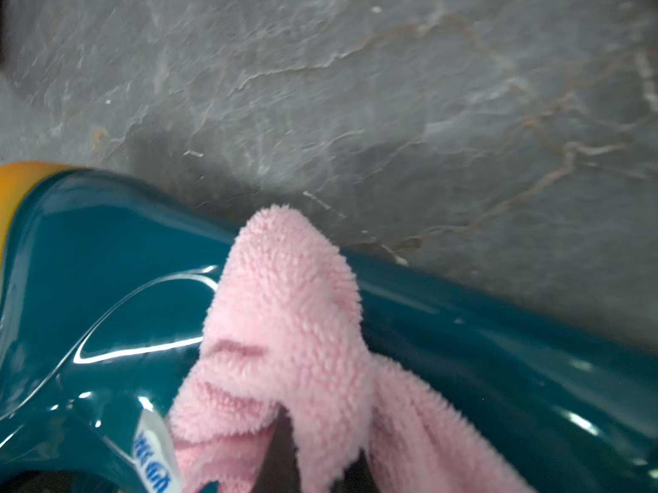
Q: Tell me by how much point x=308, y=90 is farther from the camera than point x=465, y=257. A rough figure will do. Answer in a sentence.
A: The range offset of point x=308, y=90 beyond point x=465, y=257 is 21 mm.
Q: Tell me the distance from the viewpoint to point x=460, y=285. A rough figure will do. Answer in a sentence.
A: Point x=460, y=285 sits 113 mm from the camera.
Q: What's the distance to point x=219, y=61 from the camera position? A rough figure will do. Answer in a sentence.
A: The camera is separated from point x=219, y=61 by 151 mm.
Q: What's the depth to point x=256, y=435? A rough figure will do. Answer in a sentence.
A: Point x=256, y=435 is at a depth of 79 mm.
Q: Depth reading at point x=511, y=188? A rough figure will do. Answer in a sentence.
A: The picture puts point x=511, y=188 at a depth of 104 mm.
